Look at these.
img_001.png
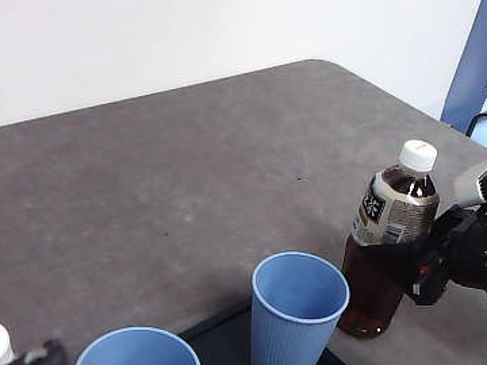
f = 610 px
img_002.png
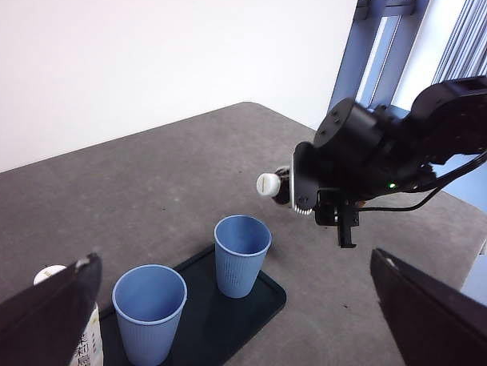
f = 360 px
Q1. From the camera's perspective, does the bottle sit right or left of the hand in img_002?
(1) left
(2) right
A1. 1

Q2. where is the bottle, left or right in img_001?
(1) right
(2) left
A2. 1

